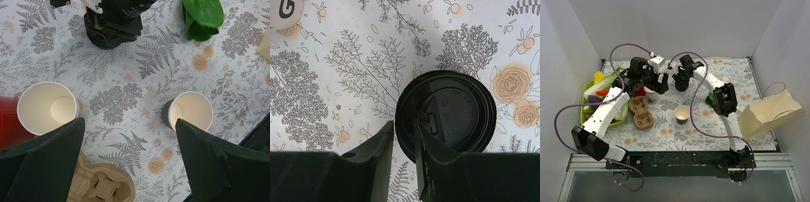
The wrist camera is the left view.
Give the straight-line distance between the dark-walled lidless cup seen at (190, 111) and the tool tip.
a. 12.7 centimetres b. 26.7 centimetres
b.
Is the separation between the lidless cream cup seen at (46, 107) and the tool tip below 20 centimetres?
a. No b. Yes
a.
